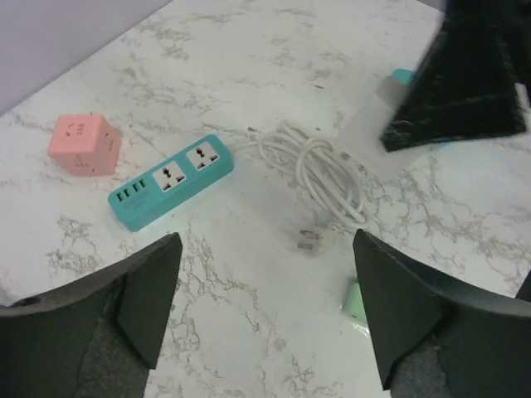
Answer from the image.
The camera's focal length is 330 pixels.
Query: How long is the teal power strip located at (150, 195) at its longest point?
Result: 158mm
